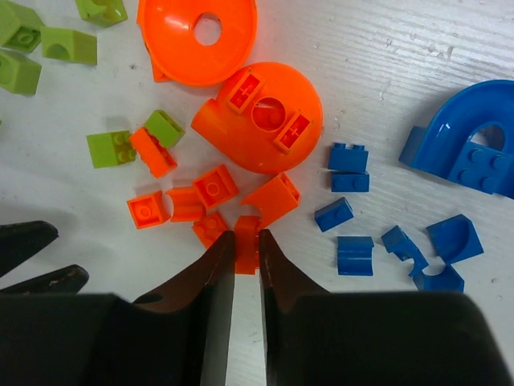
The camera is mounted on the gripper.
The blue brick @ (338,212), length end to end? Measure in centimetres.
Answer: ~1.6 cm
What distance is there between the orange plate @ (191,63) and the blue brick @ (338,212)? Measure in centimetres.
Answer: ~8.8 cm
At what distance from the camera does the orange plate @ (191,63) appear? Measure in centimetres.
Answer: ~13.1 cm
